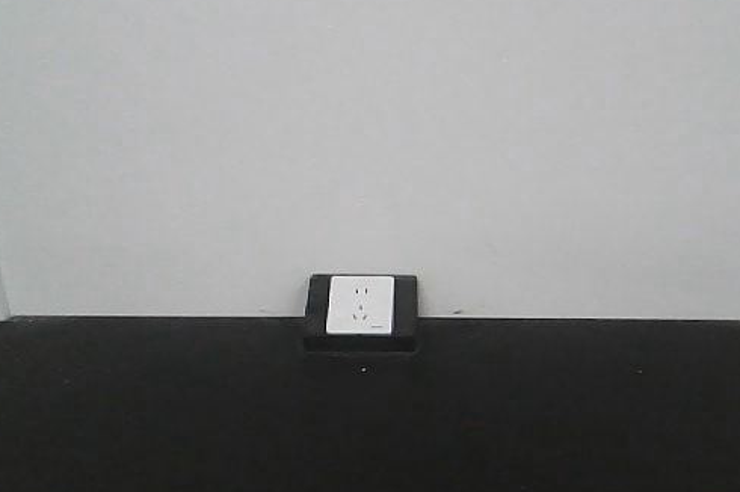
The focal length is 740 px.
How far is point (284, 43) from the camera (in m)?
0.90
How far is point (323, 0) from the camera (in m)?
0.88
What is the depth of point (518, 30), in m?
0.89
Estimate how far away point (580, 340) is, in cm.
100.1
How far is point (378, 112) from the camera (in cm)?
93.4
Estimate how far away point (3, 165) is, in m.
0.96
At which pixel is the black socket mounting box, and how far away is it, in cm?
(343, 313), 97.0 cm
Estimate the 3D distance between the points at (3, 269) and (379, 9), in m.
0.62
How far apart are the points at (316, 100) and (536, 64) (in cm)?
27.4
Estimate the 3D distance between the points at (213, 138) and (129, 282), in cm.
25.7
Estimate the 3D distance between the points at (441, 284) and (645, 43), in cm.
40.7
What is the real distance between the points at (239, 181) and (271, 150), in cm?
6.2
